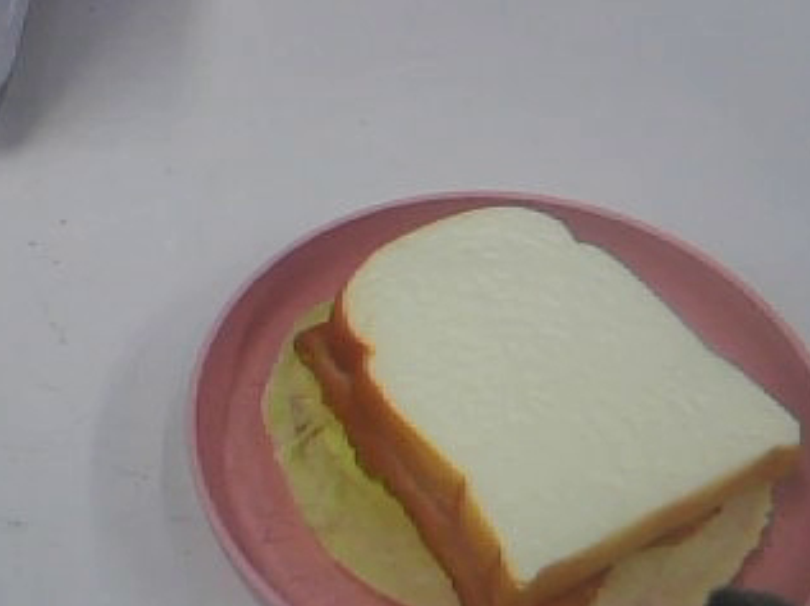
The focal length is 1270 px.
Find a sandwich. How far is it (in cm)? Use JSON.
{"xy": [568, 453], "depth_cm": 37.1}
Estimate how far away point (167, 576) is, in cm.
40.6
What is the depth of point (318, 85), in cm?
57.0
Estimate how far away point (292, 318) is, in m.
0.452
